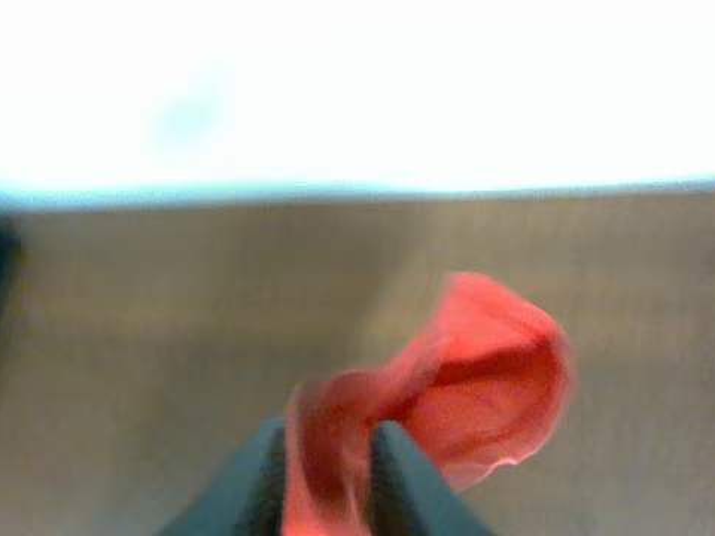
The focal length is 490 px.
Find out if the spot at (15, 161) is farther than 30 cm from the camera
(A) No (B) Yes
B
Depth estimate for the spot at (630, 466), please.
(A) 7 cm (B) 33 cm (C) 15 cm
B
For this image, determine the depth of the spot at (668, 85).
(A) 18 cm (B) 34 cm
B
